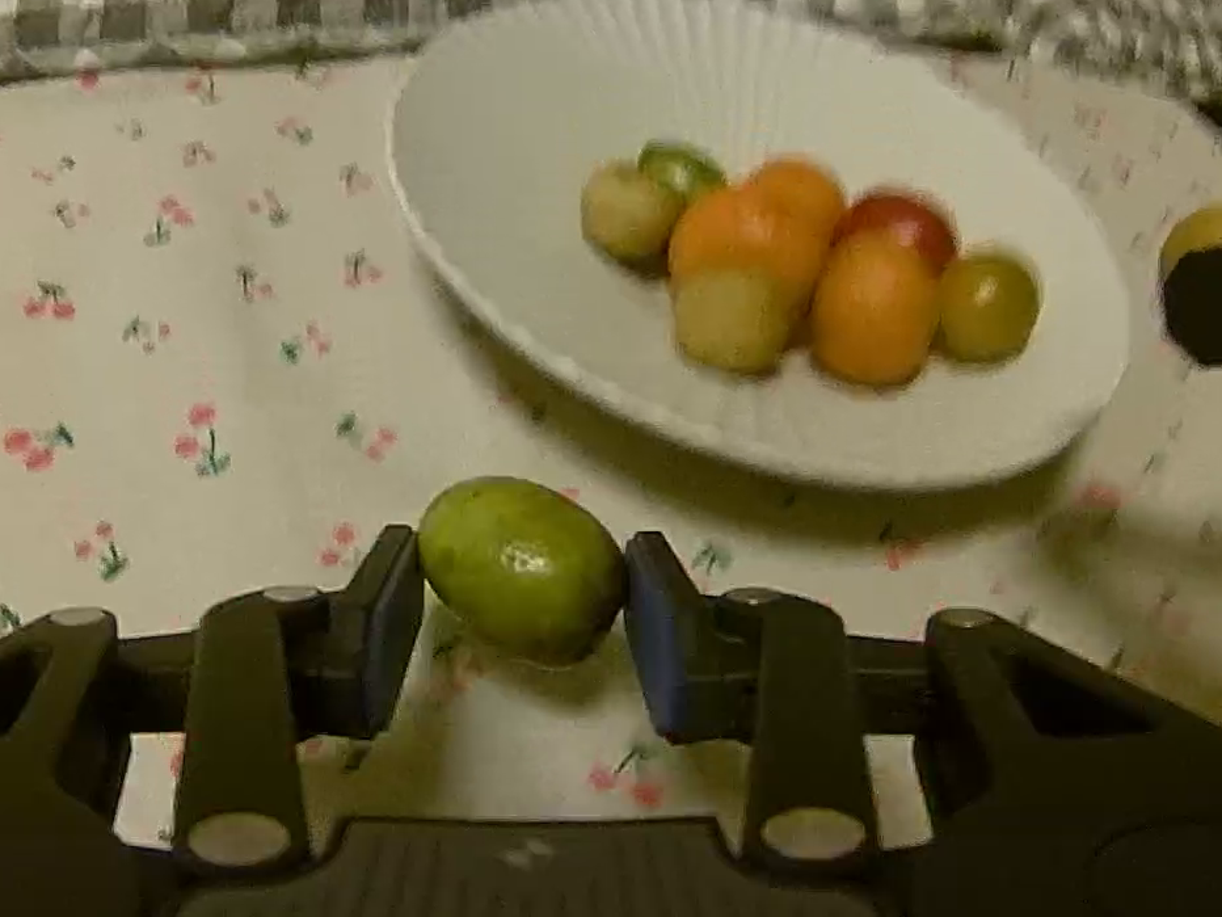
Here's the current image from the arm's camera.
The white ribbed plate at x=519, y=100 won't move. To reach it, does the green fruit at x=512, y=555 go up or down in the image?
A) up
B) down
A
Is the green fruit at x=512, y=555 supposed to come closer to the camera or go farther from the camera to get to the white ribbed plate at x=519, y=100?
A) farther
B) closer
A
Is the green fruit at x=512, y=555 less than 1 cm wide from edge to edge?
A) No
B) Yes
A
